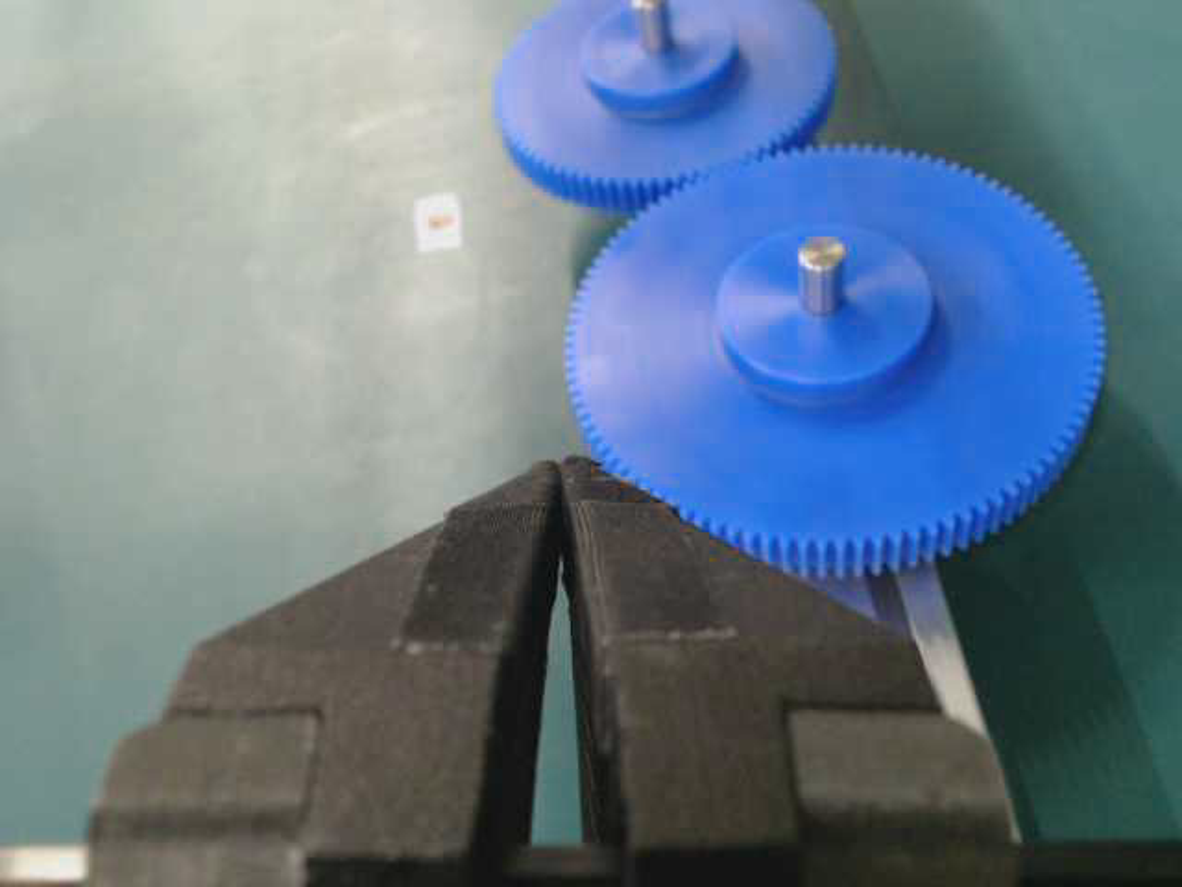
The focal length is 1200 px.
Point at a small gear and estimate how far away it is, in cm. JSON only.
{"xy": [835, 350], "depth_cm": 32.1}
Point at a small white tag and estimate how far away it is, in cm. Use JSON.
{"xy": [436, 211], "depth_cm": 47.2}
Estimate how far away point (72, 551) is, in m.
0.404
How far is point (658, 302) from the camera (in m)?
0.354
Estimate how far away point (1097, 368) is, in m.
0.316
